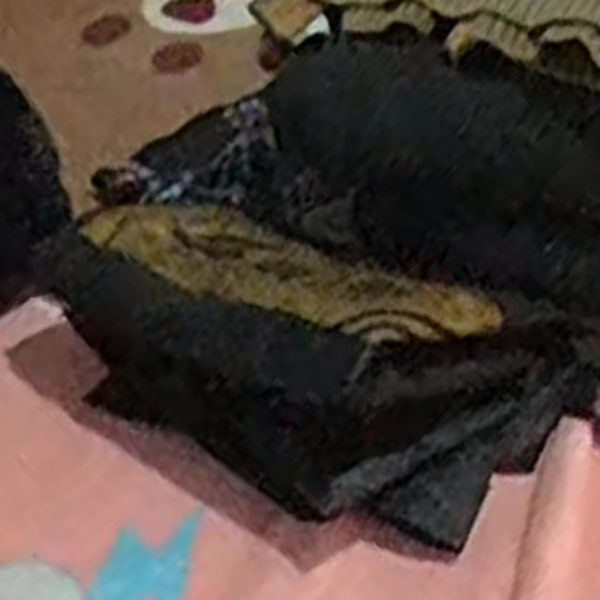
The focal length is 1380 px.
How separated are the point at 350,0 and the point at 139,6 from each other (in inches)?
11.78

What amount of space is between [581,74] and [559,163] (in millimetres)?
34

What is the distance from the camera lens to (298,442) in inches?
19.12

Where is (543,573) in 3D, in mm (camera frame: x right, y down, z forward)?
(85, 96, 473)

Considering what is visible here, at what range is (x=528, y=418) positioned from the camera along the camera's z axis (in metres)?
0.506

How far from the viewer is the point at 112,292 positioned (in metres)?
0.527

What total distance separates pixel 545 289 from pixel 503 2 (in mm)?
106

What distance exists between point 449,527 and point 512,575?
1.15 inches

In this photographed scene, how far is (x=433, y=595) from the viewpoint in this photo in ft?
1.560

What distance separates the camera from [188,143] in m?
0.702

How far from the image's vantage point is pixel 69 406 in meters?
0.555

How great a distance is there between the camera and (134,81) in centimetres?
80.9

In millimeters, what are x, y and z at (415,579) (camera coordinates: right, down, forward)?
(41, 99, 482)

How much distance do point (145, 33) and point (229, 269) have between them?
360 mm

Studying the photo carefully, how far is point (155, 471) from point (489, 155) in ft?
0.565

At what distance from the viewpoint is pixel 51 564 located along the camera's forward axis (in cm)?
49.7

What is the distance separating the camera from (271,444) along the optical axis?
1.614 ft

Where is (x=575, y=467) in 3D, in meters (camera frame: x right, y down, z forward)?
(0.104, 0.063, 0.510)
